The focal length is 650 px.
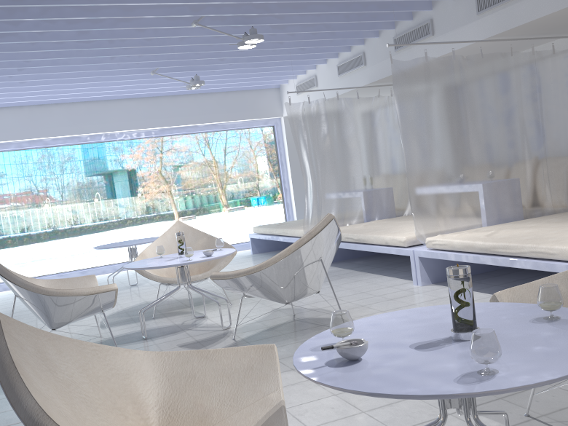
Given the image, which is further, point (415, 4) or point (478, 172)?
point (415, 4)

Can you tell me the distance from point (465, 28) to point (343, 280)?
8.43 feet

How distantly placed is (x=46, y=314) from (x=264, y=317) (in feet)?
5.03

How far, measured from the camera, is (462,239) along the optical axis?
4746 mm

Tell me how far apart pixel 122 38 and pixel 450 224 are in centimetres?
336

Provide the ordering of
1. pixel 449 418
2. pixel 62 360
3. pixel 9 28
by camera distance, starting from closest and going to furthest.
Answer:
pixel 62 360
pixel 449 418
pixel 9 28

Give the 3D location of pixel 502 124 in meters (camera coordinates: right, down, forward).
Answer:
(1.91, -0.78, 5.60)

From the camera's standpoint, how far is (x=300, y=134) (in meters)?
7.31

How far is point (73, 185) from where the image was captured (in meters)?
10.8

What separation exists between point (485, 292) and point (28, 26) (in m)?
4.14

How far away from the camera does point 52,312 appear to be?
424cm

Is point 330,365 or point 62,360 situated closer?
point 330,365

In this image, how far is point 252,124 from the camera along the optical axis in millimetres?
10190

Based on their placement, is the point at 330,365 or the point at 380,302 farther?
the point at 380,302

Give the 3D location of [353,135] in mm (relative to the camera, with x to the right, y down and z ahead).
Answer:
(810, -906, 7500)

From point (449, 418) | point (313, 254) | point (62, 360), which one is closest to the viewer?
point (62, 360)

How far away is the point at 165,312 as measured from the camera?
5.65 m

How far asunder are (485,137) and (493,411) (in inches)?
158

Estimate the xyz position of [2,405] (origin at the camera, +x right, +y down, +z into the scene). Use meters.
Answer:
(-1.51, 1.03, 3.51)

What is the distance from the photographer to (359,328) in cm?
192

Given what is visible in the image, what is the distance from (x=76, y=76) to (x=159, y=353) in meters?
6.01

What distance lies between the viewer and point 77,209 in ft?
35.5

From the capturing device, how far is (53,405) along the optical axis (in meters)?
1.57
